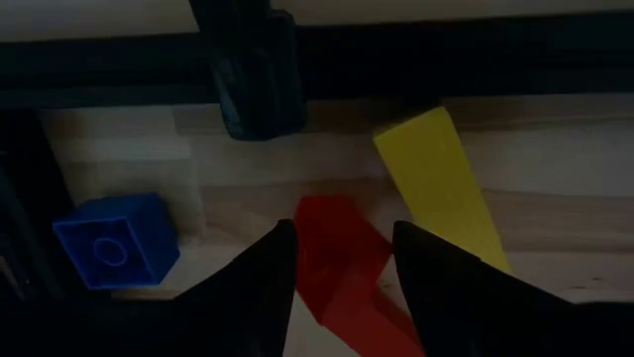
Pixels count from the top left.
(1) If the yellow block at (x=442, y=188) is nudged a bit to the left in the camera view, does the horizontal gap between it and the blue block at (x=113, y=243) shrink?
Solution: Yes
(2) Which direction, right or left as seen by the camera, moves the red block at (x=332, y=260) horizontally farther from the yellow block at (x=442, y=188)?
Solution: Left
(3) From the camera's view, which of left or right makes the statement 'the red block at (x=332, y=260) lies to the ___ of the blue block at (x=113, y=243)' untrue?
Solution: Left
